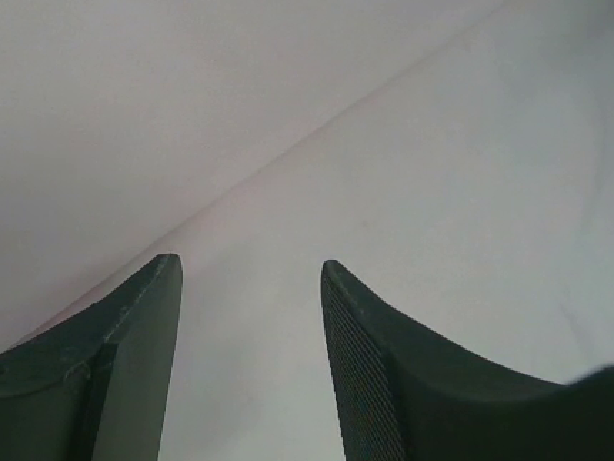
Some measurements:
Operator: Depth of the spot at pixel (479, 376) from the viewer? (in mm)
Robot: 76mm
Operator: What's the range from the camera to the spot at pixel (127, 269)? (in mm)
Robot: 193mm
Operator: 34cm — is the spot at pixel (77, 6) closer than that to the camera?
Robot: yes
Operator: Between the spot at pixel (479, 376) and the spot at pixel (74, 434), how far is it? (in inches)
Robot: 2.0in
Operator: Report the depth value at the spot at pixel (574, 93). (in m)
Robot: 0.262m
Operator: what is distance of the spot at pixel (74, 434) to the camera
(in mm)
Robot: 64mm
